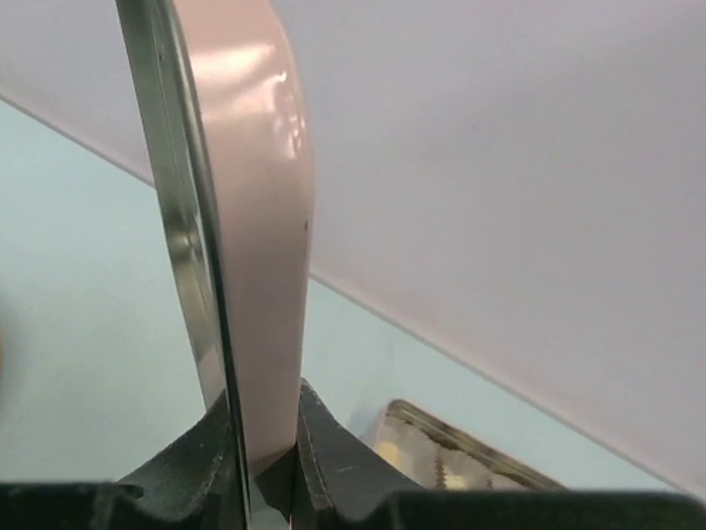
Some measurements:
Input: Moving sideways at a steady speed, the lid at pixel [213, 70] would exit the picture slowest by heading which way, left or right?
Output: right
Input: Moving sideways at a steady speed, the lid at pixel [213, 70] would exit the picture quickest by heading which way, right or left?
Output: left
